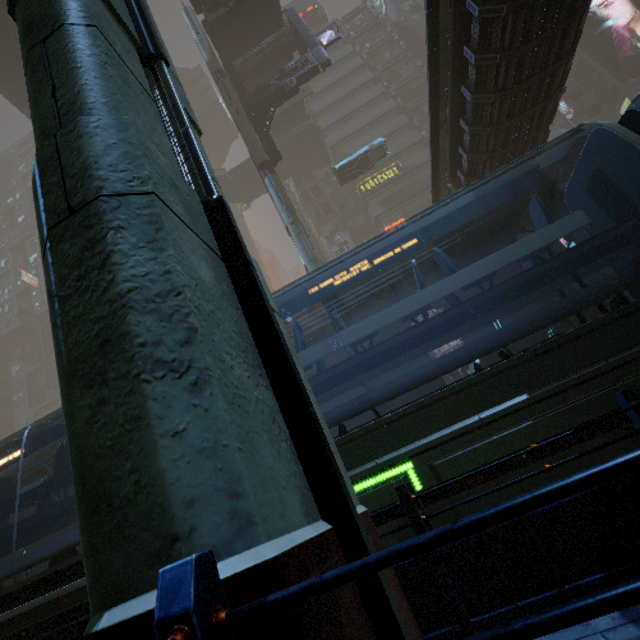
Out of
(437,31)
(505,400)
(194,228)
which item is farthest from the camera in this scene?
(437,31)

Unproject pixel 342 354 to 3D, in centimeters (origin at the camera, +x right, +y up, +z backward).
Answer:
(162, -267, -3118)

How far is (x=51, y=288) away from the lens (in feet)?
6.39

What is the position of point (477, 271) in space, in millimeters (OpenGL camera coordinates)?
(2136, 656, -5873)

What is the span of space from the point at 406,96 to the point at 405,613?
61198mm

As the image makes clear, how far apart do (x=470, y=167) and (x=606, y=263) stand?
37.0ft

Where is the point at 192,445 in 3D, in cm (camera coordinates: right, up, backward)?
(-48, -47, -147)

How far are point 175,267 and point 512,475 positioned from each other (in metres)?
4.51

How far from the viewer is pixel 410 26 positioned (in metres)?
57.7

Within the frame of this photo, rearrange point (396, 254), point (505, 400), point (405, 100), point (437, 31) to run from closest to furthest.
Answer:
point (505, 400), point (396, 254), point (437, 31), point (405, 100)

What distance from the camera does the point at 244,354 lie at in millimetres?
2191

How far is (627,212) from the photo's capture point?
6.67 meters

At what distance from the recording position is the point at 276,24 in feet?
97.3

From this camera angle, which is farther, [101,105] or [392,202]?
[392,202]

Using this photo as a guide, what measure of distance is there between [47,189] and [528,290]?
6.24 meters

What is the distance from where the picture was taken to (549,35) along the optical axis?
1184 cm

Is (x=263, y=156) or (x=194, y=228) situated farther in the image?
(x=263, y=156)

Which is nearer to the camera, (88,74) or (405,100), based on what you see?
(88,74)

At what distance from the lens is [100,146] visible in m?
2.15

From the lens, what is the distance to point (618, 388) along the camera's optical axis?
476 cm

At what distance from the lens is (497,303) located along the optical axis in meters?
6.42

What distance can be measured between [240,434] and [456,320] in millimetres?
5413

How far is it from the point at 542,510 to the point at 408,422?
197cm
